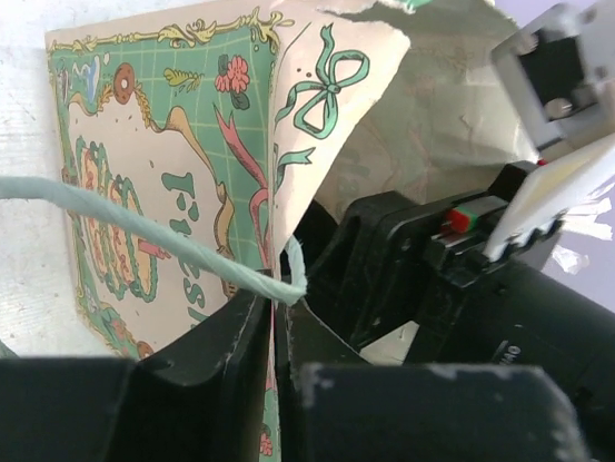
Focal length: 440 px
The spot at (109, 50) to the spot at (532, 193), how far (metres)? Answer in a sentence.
The distance of the spot at (109, 50) from the spot at (532, 193) is about 0.197 metres.
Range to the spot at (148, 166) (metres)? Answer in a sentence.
The depth of the spot at (148, 166) is 0.189 metres.
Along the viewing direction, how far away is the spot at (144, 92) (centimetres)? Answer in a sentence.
The range from the camera to the spot at (144, 92) is 18.4 centimetres.
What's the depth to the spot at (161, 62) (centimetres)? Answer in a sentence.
Measured from the camera, the spot at (161, 62) is 17.3 centimetres away.
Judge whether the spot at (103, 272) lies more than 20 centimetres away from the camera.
Yes.
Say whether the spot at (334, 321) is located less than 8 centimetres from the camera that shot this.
No.
